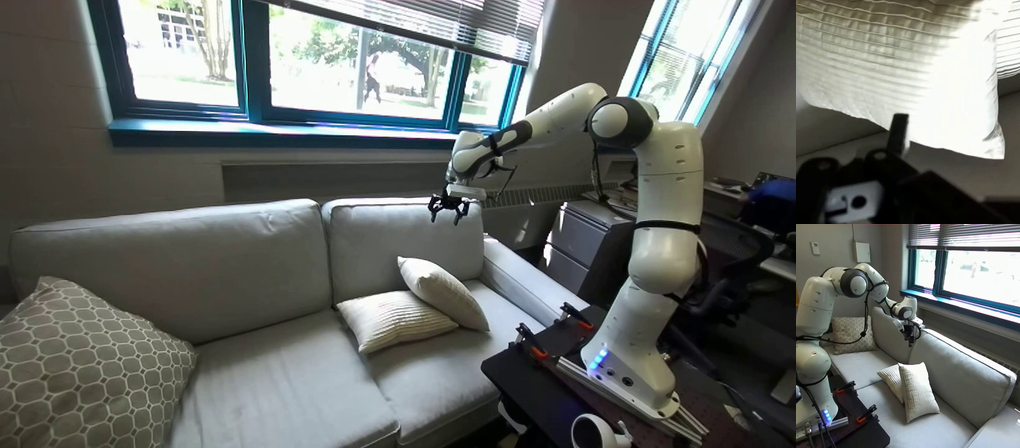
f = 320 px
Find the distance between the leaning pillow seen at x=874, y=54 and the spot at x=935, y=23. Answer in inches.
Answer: 3.9
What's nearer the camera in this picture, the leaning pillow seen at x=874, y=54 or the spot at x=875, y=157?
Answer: spot at x=875, y=157
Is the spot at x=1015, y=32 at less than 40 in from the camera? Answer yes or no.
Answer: Yes
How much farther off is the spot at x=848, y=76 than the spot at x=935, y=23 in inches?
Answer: 4.2
